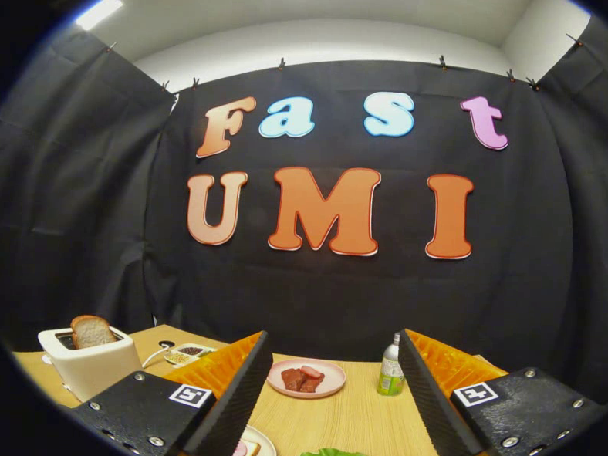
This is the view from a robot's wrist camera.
range the small bottle at (x=390, y=366) to the spot at (x=235, y=115) (millimeters): 1204
the spot at (x=361, y=243) observed depth (millimeters): 787
distance the spot at (x=271, y=81) to the spot at (x=491, y=274) (millimeters): 1298
farthest of the spot at (x=271, y=81) and the small bottle at (x=390, y=366): spot at (x=271, y=81)
the spot at (x=235, y=115) depth (millimeters): 1028
the spot at (x=491, y=274) camera distance (millimeters): 652
the spot at (x=361, y=243) → the spot at (x=460, y=203) length (millimeters): 364
direct distance the spot at (x=260, y=239)–the spot at (x=336, y=229) (millimeters): 279
